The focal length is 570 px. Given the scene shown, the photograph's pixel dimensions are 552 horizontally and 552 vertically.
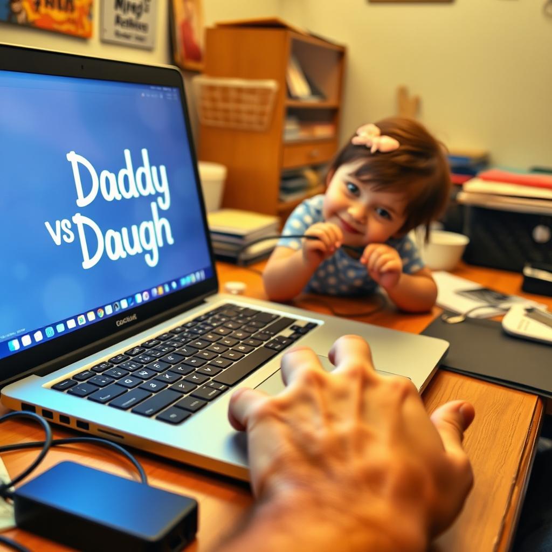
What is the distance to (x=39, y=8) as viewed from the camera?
39.9 inches

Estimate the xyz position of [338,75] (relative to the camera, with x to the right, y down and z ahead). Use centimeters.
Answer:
(22, -70, 199)

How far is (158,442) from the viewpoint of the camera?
45 centimetres

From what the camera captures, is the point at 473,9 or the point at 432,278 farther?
the point at 473,9

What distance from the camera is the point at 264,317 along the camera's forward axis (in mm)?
750

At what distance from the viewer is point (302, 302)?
966 mm

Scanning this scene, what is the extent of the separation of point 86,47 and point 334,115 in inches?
42.6

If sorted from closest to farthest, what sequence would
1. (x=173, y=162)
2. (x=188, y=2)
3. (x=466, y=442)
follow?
(x=466, y=442), (x=173, y=162), (x=188, y=2)

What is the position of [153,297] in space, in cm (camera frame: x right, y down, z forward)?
(-15, 3, 71)

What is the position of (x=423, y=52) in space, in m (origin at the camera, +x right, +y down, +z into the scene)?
(0.50, -0.75, 1.90)

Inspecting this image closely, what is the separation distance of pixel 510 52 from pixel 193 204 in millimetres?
1433

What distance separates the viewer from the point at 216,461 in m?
0.44

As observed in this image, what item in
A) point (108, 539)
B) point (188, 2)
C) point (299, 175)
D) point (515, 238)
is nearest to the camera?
point (108, 539)

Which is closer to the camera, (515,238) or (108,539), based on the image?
(108,539)

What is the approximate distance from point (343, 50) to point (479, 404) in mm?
1633

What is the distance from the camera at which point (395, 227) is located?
919 millimetres

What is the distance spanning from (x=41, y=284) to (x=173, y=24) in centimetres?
109

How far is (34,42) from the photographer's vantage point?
104 centimetres

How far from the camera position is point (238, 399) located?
17.6 inches

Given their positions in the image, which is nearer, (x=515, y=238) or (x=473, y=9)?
(x=515, y=238)

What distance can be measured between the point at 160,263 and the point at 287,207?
93 centimetres

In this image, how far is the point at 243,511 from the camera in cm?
41

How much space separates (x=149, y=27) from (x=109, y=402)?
3.66 feet
